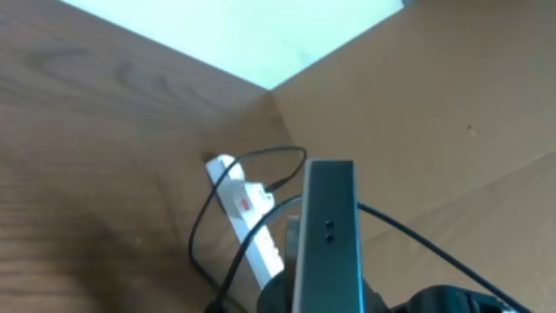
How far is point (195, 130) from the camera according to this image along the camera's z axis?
30.89 inches

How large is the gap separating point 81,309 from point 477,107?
817mm

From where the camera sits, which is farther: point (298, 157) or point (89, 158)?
point (298, 157)

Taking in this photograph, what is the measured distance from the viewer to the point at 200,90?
0.872 metres

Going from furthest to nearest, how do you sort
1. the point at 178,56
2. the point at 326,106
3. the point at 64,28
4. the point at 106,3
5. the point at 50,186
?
the point at 326,106
the point at 178,56
the point at 106,3
the point at 64,28
the point at 50,186

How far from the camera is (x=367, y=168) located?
106.8cm

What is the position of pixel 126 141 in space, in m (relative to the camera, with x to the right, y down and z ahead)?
(-0.175, -0.016, 0.616)

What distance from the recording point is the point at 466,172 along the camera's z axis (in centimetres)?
98.3

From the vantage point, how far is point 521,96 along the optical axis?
946 mm

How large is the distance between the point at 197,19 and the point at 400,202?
21.03 inches

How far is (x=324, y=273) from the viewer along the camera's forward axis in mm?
87

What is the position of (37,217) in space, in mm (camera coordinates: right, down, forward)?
(-202, 53, 448)

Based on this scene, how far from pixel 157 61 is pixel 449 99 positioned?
570mm

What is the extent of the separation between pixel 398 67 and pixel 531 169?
0.341 metres

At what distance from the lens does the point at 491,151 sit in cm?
96.5

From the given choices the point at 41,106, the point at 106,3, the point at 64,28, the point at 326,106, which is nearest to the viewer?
the point at 41,106

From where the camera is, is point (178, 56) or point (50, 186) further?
point (178, 56)

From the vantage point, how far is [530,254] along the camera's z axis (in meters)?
0.923

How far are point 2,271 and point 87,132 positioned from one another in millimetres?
201

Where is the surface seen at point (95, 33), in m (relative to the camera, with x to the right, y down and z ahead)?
(-0.227, -0.153, 0.675)

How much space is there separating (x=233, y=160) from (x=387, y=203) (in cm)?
41.8

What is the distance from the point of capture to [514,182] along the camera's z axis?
0.944m

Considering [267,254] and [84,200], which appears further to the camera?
[267,254]
